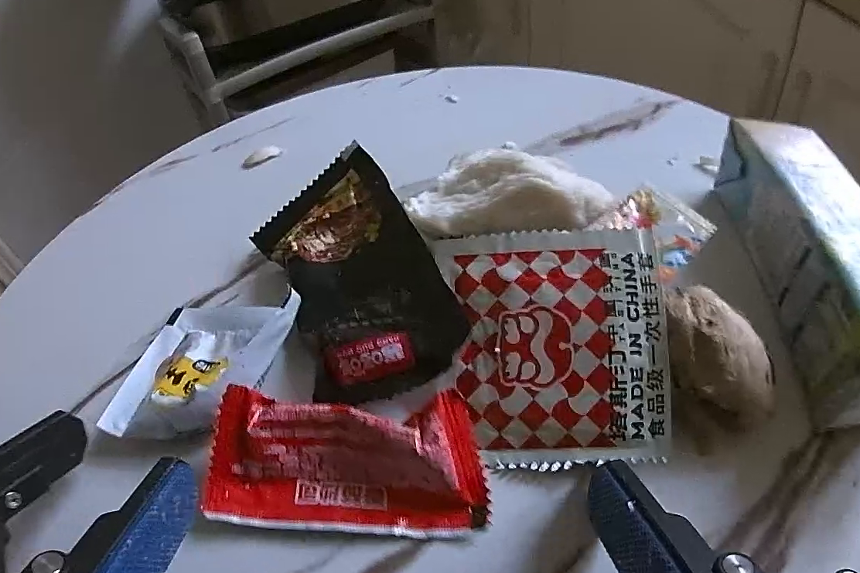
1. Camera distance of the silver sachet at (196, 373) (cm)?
16
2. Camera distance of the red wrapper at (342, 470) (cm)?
13
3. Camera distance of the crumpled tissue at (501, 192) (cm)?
15
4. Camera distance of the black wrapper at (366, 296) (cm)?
15
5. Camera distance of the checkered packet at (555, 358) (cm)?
13
